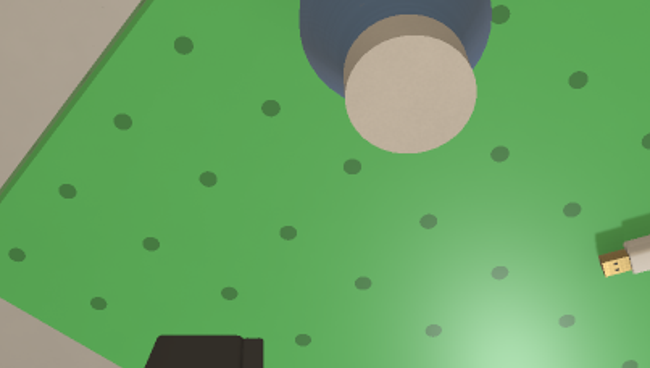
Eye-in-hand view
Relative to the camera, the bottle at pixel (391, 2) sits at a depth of 21.6 cm.
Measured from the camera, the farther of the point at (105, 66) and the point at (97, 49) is the point at (97, 49).
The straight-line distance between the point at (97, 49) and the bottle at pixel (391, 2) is 109.4 cm.
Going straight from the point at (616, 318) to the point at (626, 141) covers 9.7 cm.
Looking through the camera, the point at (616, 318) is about 43.3 cm away.
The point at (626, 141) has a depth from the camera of 38.3 cm.
